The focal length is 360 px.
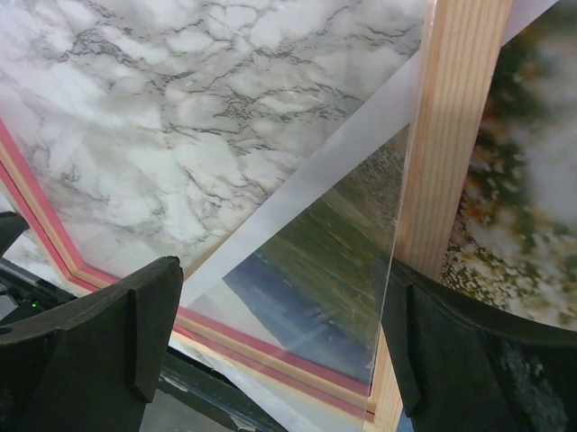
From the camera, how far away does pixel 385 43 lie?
120 mm

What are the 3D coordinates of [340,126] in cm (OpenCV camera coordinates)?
(2.0, -3.7, 14.5)

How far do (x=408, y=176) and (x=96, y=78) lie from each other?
17.3cm

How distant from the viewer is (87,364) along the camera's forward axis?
0.081 m

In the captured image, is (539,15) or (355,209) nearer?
(539,15)

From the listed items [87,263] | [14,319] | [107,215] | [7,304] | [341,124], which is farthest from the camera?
[7,304]

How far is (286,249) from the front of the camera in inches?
7.71

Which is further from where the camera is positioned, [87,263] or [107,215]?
[87,263]

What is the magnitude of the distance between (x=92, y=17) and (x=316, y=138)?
12.4cm

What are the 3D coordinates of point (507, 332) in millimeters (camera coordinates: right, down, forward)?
(42, 22, 67)

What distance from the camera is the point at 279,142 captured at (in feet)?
0.534

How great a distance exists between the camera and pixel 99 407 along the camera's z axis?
0.085 metres

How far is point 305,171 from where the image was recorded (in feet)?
0.522

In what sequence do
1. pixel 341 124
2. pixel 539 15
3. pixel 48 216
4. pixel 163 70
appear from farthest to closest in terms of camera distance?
pixel 48 216, pixel 163 70, pixel 341 124, pixel 539 15

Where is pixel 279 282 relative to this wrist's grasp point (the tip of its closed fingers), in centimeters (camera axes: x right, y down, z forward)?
(-0.1, 2.0, 6.7)

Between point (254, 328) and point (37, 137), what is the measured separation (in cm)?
21.0

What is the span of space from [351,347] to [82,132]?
0.722 ft

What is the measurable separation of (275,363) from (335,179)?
6.72 inches

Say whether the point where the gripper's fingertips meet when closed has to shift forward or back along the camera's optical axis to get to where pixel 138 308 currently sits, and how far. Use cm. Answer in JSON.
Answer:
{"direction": "back", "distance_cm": 4.2}

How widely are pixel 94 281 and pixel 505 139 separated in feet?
1.168

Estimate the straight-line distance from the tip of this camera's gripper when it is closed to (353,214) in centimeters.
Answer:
4.3

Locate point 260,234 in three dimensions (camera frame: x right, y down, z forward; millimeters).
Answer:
(-17, 9, 197)

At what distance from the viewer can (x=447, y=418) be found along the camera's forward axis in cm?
8.2

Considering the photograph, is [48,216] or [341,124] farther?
[48,216]

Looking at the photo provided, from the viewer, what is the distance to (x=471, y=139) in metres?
0.102

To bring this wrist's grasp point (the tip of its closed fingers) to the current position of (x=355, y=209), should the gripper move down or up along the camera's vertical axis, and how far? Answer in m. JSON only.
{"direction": "up", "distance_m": 0.024}

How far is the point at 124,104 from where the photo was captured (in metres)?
0.193
